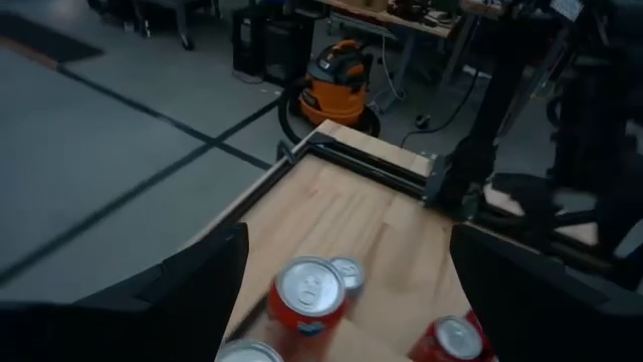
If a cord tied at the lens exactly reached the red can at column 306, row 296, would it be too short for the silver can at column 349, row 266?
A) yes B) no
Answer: A
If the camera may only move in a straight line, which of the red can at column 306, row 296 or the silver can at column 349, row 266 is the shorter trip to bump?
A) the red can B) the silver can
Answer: A
